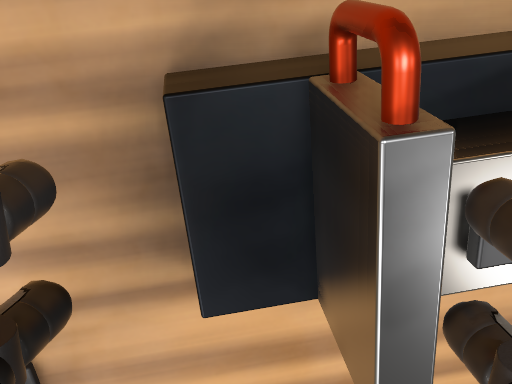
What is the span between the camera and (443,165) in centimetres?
15.4

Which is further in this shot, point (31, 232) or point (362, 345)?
point (31, 232)

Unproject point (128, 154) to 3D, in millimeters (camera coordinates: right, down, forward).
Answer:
(-73, -22, 282)

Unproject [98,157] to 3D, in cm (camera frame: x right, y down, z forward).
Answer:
(-9.0, -2.0, 28.0)

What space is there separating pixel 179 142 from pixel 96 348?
18.3 centimetres

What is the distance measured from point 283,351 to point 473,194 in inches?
10.59

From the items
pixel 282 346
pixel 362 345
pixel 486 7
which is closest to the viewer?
pixel 362 345

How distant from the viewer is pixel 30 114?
0.867 ft

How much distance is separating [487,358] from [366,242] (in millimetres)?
61

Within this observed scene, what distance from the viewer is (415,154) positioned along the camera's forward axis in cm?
15.1

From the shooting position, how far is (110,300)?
32.2 cm

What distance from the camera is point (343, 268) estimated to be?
0.699ft

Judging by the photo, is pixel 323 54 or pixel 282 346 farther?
pixel 282 346

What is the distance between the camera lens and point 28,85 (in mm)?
258

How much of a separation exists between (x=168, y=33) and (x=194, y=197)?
8.9cm

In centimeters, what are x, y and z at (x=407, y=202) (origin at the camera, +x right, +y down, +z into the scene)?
(4.9, 0.3, 15.8)

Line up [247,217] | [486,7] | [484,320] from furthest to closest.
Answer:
[486,7], [247,217], [484,320]

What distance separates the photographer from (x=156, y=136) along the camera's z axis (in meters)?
0.280

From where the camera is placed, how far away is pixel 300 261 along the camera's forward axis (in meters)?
0.270

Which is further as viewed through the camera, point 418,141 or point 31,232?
point 31,232

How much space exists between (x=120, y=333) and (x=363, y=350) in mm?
194

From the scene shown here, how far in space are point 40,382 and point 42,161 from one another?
0.166 meters

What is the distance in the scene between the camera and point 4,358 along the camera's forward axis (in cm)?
11.6
